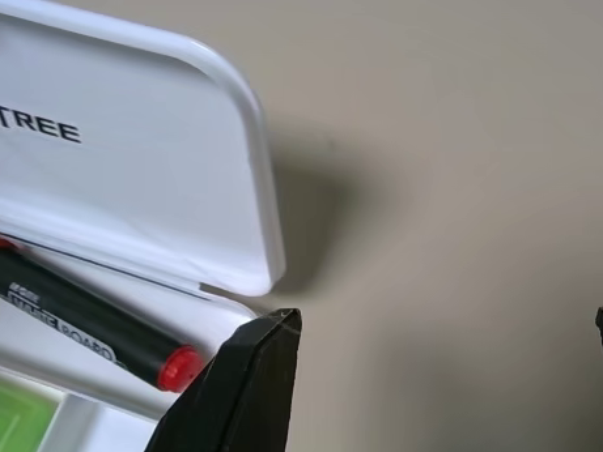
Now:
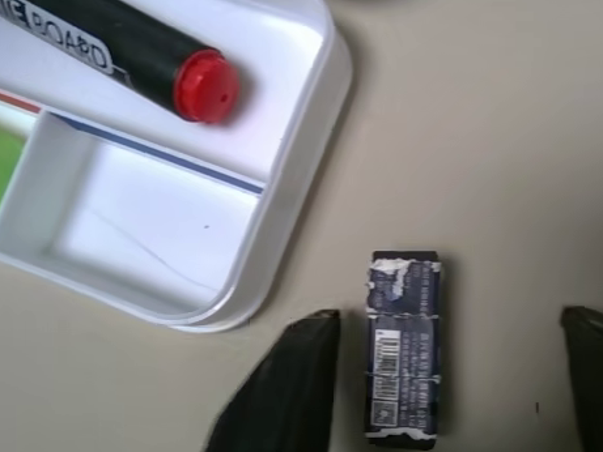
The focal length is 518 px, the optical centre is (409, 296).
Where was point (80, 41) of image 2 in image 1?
[94, 344]
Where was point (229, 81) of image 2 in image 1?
[195, 365]
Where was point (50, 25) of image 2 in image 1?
[74, 333]
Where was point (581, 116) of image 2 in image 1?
[434, 376]
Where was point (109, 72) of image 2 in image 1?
[113, 361]
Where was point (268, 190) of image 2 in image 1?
hidden
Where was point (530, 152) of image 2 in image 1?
[401, 402]
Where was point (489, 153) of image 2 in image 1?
[375, 403]
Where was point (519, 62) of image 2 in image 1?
[393, 339]
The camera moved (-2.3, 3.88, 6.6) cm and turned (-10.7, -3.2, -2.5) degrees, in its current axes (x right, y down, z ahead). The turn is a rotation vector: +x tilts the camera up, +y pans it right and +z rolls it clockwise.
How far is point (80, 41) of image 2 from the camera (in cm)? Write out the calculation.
Same point in image 1: (94, 344)
Lens distortion: small
With the camera's turn undone = (94, 344) rotated by (10.7, 3.2, 2.5) degrees = (132, 234)
Shift in y = 234 - 41 = 193 px
Pixels from centre = 234 - 296 = -62 px
Depth = (focal length · move down - pixels from centre · move ahead) / shift = (518 · 3.88 - (-62) · 6.6) / 193 = (2009.84 - (-409.2)) / 193 = 2419.04 / 193 = 12.5 cm
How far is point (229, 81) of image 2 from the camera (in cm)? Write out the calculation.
Same point in image 1: (195, 365)
Lens distortion: small
With the camera's turn undone = (195, 365) rotated by (10.7, 3.2, 2.5) degrees = (229, 259)
Shift in y = 259 - 81 = 178 px
Pixels from centre = 259 - 296 = -37 px
Depth = (focal length · move down - pixels from centre · move ahead) / shift = (518 · 3.88 - (-37) · 6.6) / 178 = (2009.84 - (-244.2)) / 178 = 2254.04 / 178 = 12.7 cm
